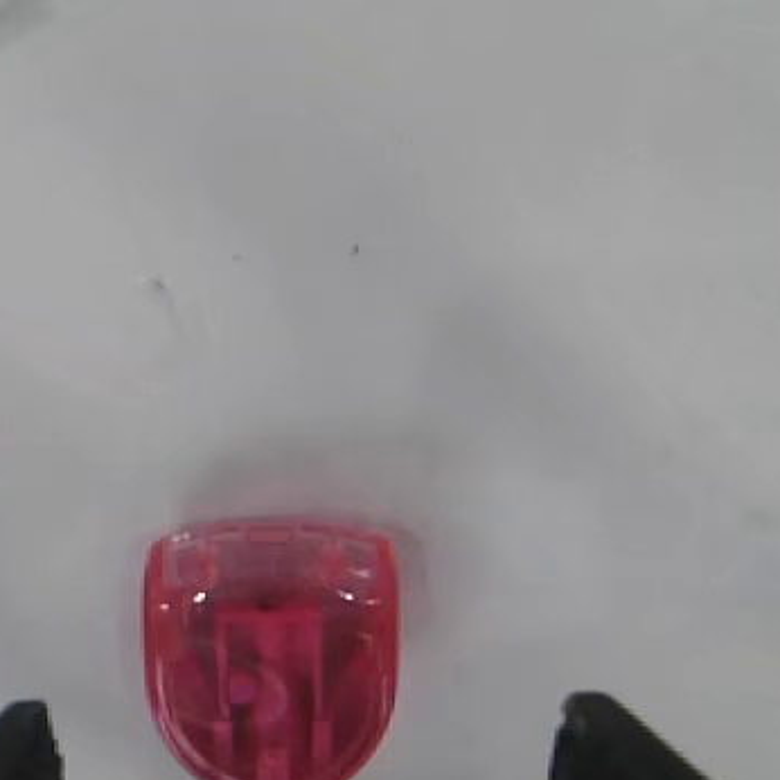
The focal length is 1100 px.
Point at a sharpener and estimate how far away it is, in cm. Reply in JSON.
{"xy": [269, 657], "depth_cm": 15.7}
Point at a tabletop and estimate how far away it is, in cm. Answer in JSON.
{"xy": [668, 296], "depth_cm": 15.7}
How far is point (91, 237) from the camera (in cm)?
15.6
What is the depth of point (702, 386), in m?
0.16
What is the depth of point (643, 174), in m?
0.15
